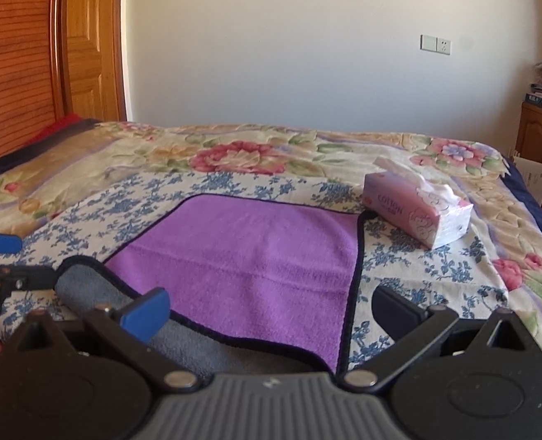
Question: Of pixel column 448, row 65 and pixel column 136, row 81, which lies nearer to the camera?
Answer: It looks like pixel column 448, row 65 is nearer.

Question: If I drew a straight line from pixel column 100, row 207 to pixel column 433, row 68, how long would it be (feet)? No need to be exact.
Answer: The distance is about 5 feet.

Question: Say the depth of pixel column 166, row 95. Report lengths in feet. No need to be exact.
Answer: 6 feet from the camera.

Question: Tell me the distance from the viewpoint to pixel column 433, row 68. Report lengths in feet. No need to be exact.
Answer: Maybe 4 feet.

